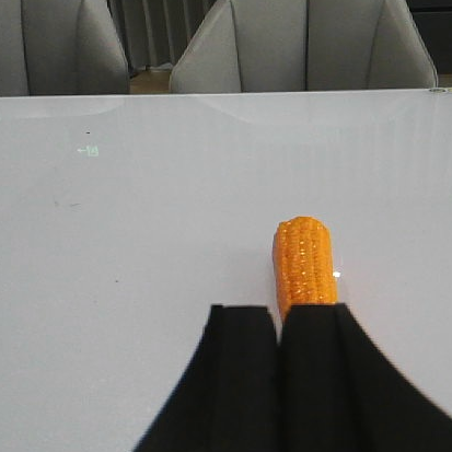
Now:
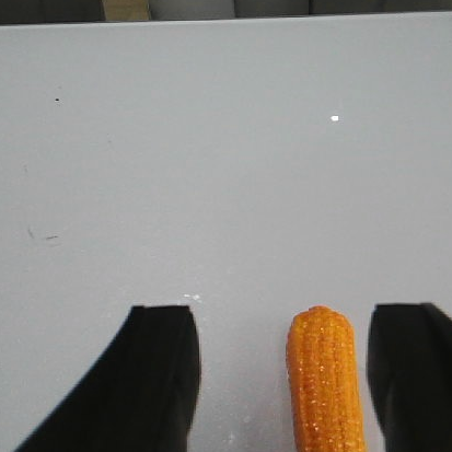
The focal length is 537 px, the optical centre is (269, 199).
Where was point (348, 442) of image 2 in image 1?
[321, 282]
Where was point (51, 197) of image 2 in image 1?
[76, 184]
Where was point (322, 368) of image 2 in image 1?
[302, 244]
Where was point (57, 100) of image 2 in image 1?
[88, 133]
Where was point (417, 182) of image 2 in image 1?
[390, 174]
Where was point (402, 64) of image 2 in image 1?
[379, 115]
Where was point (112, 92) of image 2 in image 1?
[134, 130]
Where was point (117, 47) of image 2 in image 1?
[141, 107]
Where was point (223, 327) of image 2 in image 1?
[218, 253]
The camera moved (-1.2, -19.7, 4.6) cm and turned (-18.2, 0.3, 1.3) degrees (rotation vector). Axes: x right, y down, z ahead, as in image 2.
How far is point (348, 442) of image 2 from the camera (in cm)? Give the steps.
Same point in image 1: (321, 282)
Lens distortion: small
With the camera's turn undone = (321, 282) rotated by (18.2, -0.3, -1.3) degrees = (318, 109)
Disparity in y = 109 - 442 = -333 px
Pixels from centre = 109 - 199 = -90 px
Depth = (focal length * move down - pixels from centre * move ahead) / disparity = (537 * (-19.7) - (-90) * 4.6) / (-333) = (-10578.9 - (-414)) / (-333) = -10164.9 / (-333) = 30.5 cm
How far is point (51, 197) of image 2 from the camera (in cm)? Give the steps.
Same point in image 1: (76, 184)
Lens distortion: small
With the camera's turn undone = (76, 184) rotated by (18.2, -0.3, -1.3) degrees = (59, 10)
Disparity in y = 10 - 197 = -187 px
Pixels from centre = 10 - 199 = -189 px
Depth = (focal length * move down - pixels from centre * move ahead) / disparity = (537 * (-19.7) - (-189) * 4.6) / (-187) = (-10578.9 - (-869.4)) / (-187) = -9709.5 / (-187) = 51.9 cm
